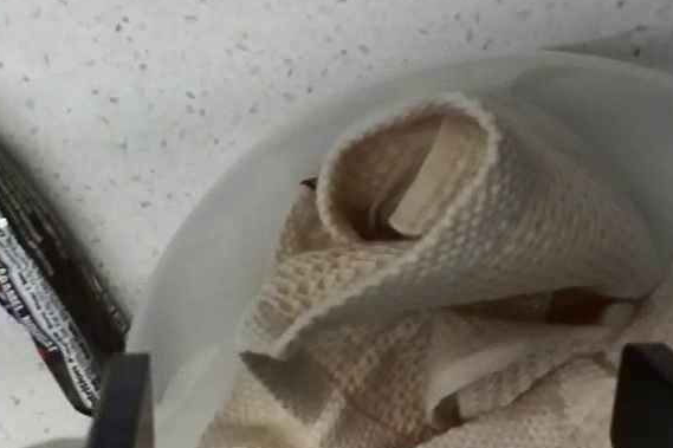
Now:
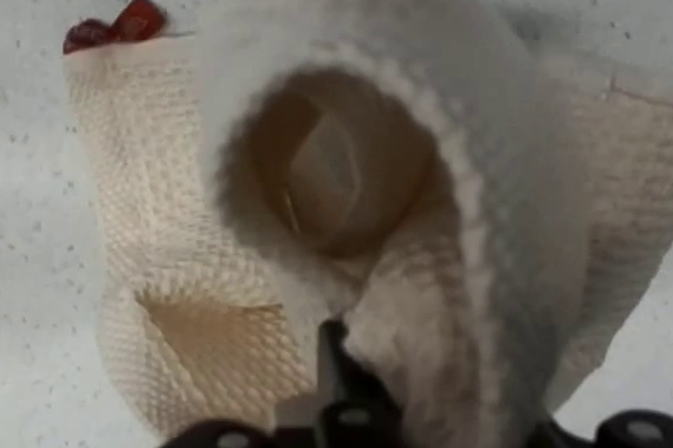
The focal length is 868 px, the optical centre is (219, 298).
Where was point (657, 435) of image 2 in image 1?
on the gripper
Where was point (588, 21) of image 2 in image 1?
out of view
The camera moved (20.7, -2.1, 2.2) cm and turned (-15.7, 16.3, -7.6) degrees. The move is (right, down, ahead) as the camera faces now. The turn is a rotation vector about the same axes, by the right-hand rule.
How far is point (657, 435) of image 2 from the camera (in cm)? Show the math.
Match in image 1: it moves with the camera, so can't triangulate
Depth ≈ 11.9 cm
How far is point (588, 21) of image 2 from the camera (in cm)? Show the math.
Match in image 1: out of view, so can't triangulate
Depth ≈ 29.8 cm
